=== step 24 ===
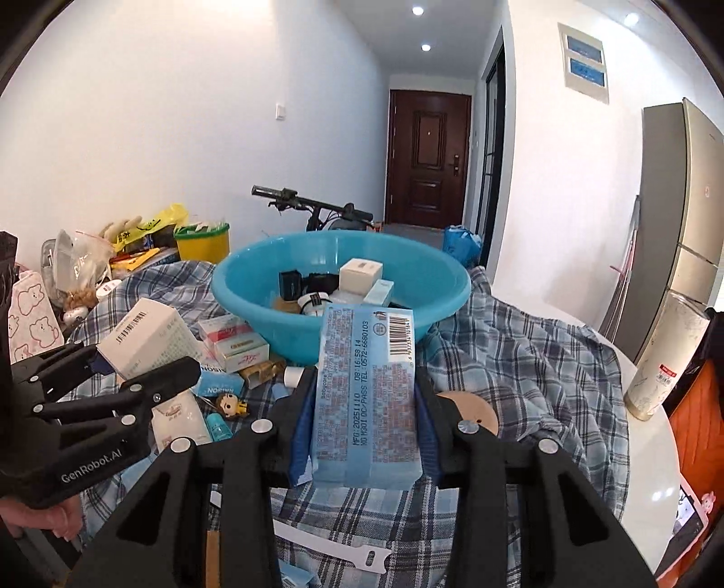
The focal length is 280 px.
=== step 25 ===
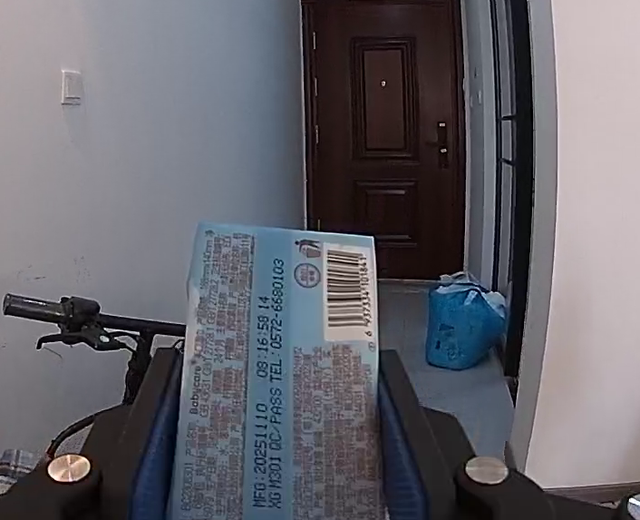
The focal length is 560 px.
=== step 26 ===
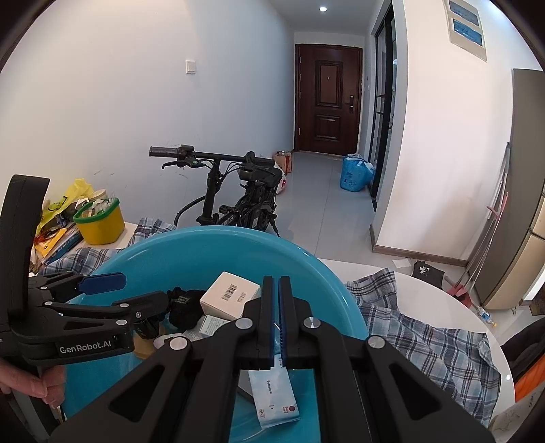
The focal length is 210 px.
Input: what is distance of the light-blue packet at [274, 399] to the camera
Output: About 15.4 cm.
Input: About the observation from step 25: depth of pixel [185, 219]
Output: Roughly 211.0 cm from the viewpoint.
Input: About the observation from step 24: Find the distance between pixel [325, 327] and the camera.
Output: It's 11.6 cm away.
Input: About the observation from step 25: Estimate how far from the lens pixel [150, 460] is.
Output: The depth is 8.6 cm.
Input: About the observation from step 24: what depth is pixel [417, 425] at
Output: The camera is 9.6 cm from pixel [417, 425].
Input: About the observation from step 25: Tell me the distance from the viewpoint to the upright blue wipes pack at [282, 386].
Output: Somewhere near 10.6 cm.
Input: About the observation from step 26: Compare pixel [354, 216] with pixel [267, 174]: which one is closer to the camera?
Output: The nearer one is pixel [267, 174].
